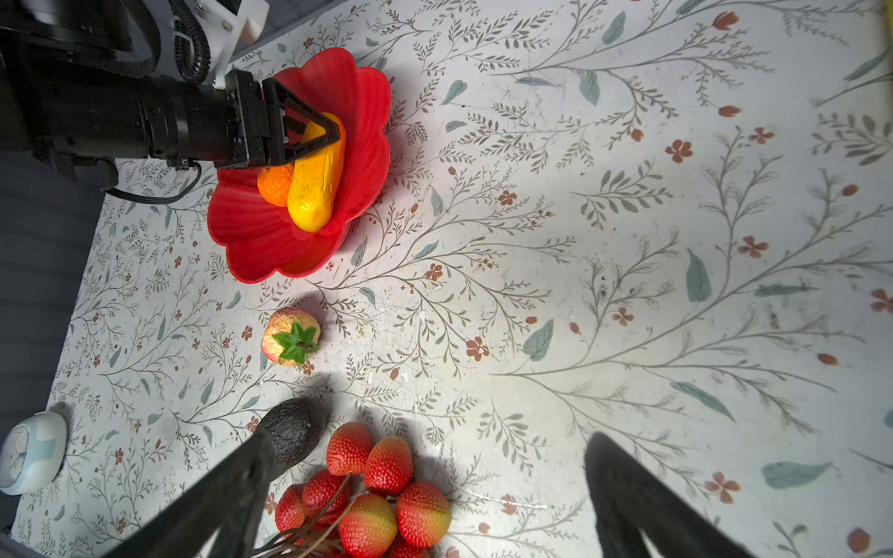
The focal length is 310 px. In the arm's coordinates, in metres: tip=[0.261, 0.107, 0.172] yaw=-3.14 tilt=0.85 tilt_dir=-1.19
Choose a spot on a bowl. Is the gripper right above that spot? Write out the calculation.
Bowl: pixel (368, 121)
Where the gripper would land: (519, 411)
Offset right in the image: about -0.140 m
Offset up in the image: about 0.276 m
Image right, in the arm's axes = (cos(yaw), sin(yaw)) = (cos(-3.14), sin(-3.14)) = (-1.000, -0.002)
Image up, in the arm's axes = (-sin(yaw), cos(yaw)) = (0.002, -1.000)
Move = offset right * image right + offset up * image up = -0.140 * (-1.000, -0.002) + 0.276 * (0.002, -1.000) = (0.141, -0.276) m
New position = tip + move = (0.261, 0.107) + (0.141, -0.276) = (0.402, -0.169) m
Distance to move = sqrt(0.141^2 + (-0.276)^2) = 0.310 m
Lined up (within 0.02 m)? 0.310 >= 0.02, so no
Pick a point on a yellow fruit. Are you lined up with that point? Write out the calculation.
Yellow fruit: pixel (316, 178)
Where the gripper would land: (519, 411)
Offset right in the image: about -0.187 m
Offset up in the image: about 0.209 m
Image right, in the arm's axes = (cos(yaw), sin(yaw)) = (cos(-3.14), sin(-3.14)) = (-1.000, -0.002)
Image up, in the arm's axes = (-sin(yaw), cos(yaw)) = (0.002, -1.000)
Move = offset right * image right + offset up * image up = -0.187 * (-1.000, -0.002) + 0.209 * (0.002, -1.000) = (0.187, -0.209) m
New position = tip + move = (0.261, 0.107) + (0.187, -0.209) = (0.448, -0.102) m
Distance to move = sqrt(0.187^2 + (-0.209)^2) = 0.280 m
Lined up (within 0.02 m)? 0.280 >= 0.02, so no
